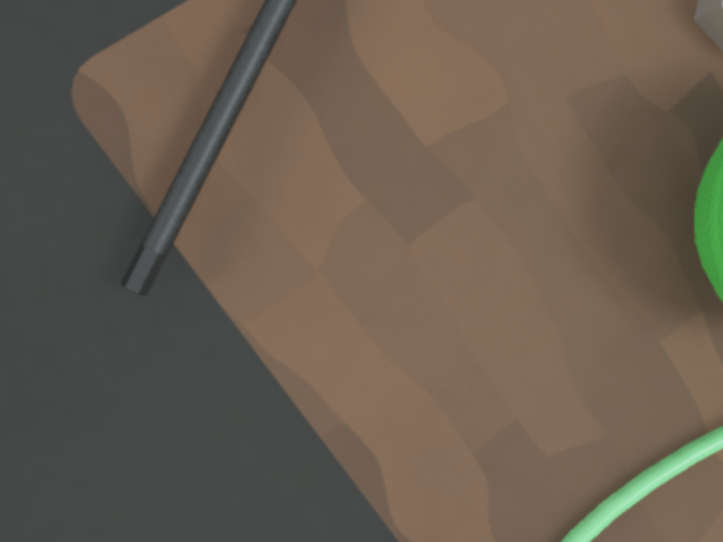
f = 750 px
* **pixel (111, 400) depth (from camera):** 18.3cm
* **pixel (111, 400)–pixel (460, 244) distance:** 9.1cm
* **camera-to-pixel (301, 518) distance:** 18.9cm
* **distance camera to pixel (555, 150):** 19.1cm
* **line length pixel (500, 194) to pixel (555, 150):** 1.9cm
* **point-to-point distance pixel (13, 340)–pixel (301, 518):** 7.8cm
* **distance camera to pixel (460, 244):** 19.0cm
